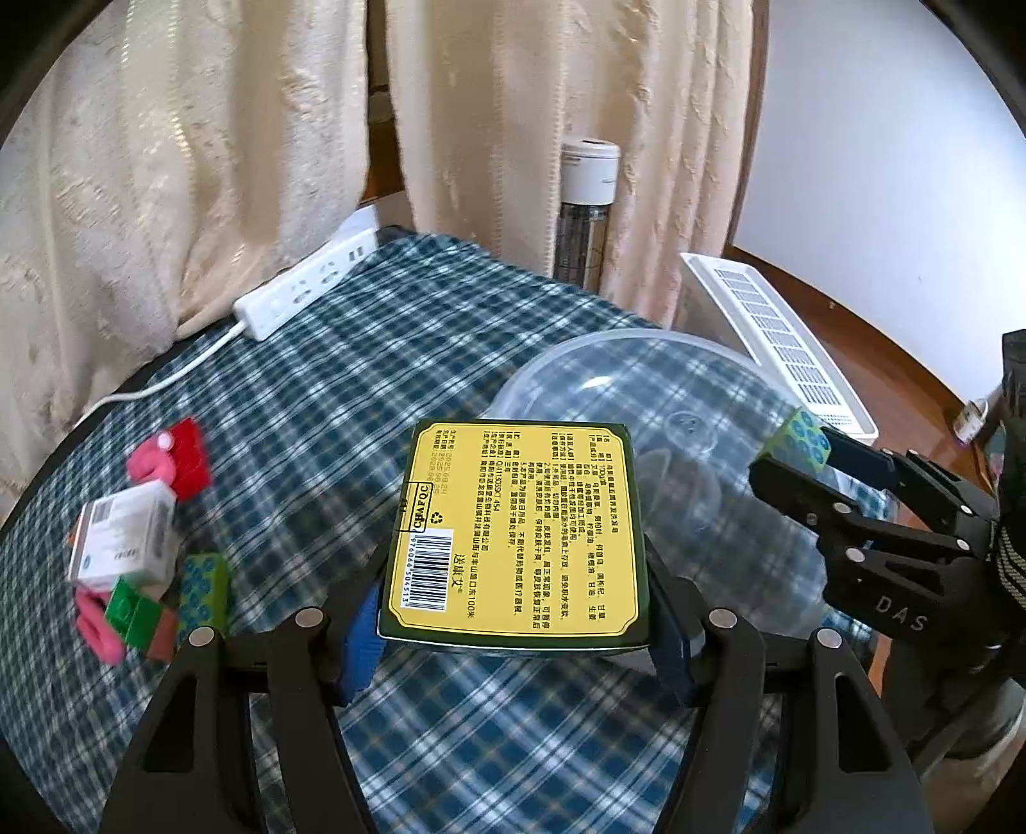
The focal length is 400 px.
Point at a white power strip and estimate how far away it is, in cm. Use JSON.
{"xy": [305, 283], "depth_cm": 34.7}
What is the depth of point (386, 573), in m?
0.09
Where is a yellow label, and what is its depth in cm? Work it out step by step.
Pixel: (523, 527)
Opposite edges: (393, 533), (641, 540)
Span in the image = √((641 − 393)² + (540 − 533)²) = 248 px
True span ≈ 6.3 cm
Distance = focal length × true span / span in the image = 400 × 6.3 / 248 = 10.2 cm
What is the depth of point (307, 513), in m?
0.21
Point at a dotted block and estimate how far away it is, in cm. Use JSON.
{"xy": [802, 443], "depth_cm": 15.3}
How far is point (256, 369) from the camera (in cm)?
29.8
